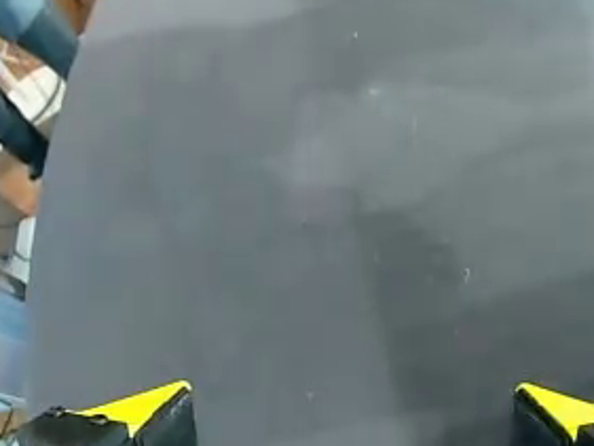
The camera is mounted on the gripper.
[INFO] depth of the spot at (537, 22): 37 centimeters
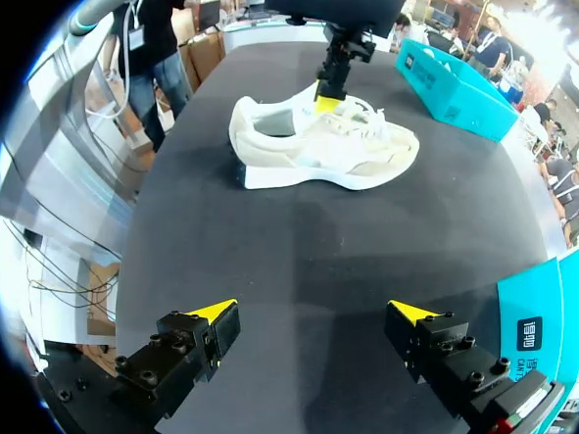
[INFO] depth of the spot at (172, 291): 24 centimeters
